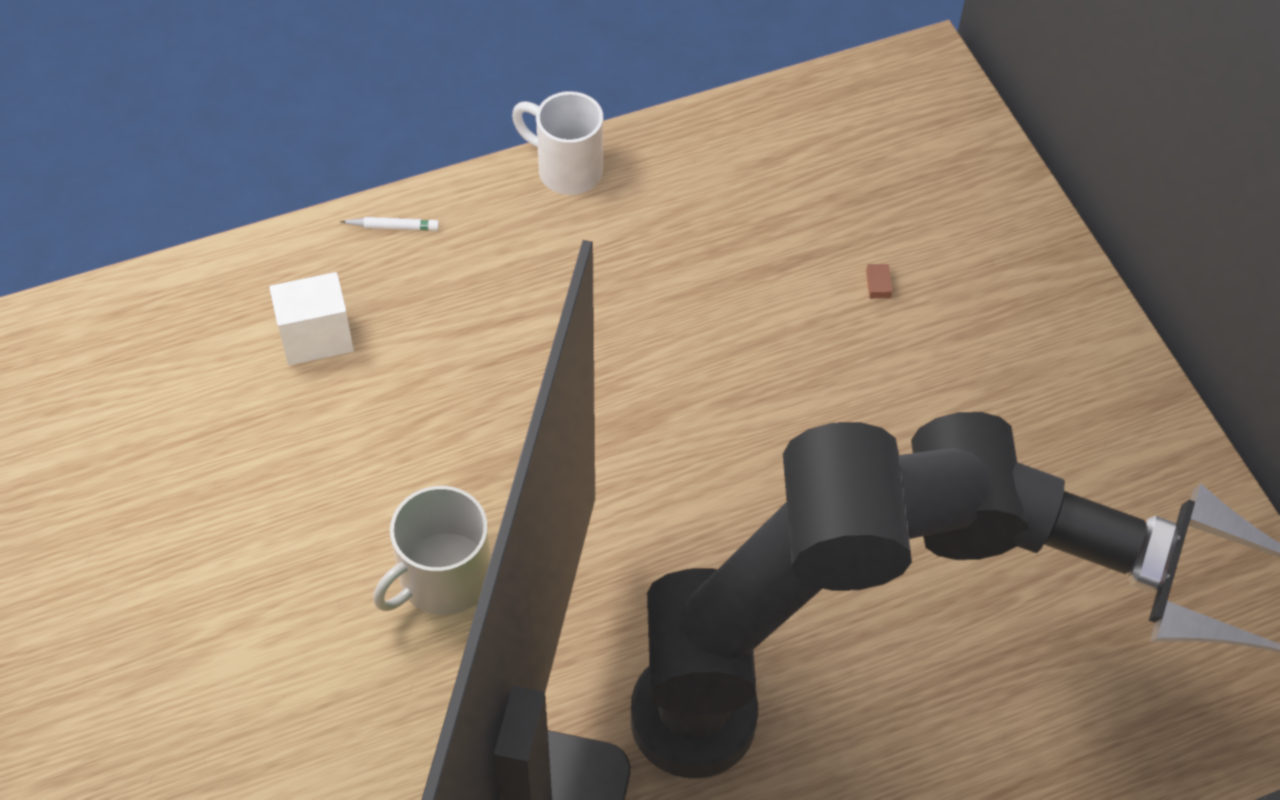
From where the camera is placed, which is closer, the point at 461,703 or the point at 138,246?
the point at 461,703

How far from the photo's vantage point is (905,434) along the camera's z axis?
1843 mm

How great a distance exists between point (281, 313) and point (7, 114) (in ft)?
5.182

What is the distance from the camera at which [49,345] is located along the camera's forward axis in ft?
6.182

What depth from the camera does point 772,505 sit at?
70.75 inches

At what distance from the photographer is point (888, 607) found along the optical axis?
1.740 m

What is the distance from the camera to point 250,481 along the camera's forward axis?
180.3 centimetres

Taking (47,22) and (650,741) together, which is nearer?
(650,741)

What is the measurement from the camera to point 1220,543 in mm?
1782

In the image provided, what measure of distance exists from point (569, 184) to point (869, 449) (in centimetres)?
73.4

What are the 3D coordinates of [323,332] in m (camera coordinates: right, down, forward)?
(-0.310, -0.066, 1.846)

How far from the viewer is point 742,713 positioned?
1.643 metres

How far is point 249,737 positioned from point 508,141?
167.0 centimetres

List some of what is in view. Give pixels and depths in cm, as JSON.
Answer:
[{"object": "block", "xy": [879, 281], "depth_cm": 192.9}, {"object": "mug", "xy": [566, 141], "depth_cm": 192.8}]

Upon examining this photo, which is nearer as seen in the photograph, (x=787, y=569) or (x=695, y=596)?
(x=787, y=569)

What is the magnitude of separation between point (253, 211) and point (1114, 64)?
5.328ft

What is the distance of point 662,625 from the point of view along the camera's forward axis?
1.520 m

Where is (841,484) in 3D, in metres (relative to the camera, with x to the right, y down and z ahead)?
(0.141, 0.059, 1.323)
